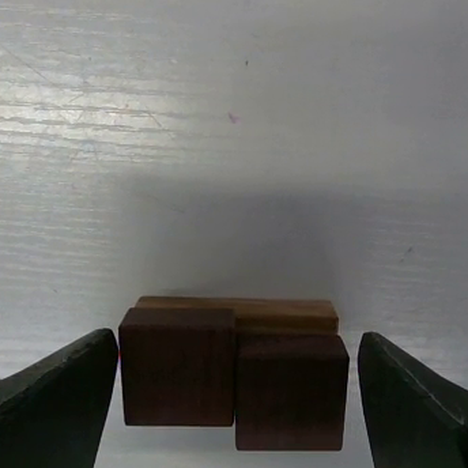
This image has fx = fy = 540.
1. When swapping the tan-brown rectangle and the brown block located at x=176, y=351, which object travels toward the left of the frame: the tan-brown rectangle or the brown block located at x=176, y=351?
The tan-brown rectangle
2. If a robot misplaced the brown block located at x=176, y=351 onto the tan-brown rectangle's location, which direction in the image fixes it, right or left?
Left
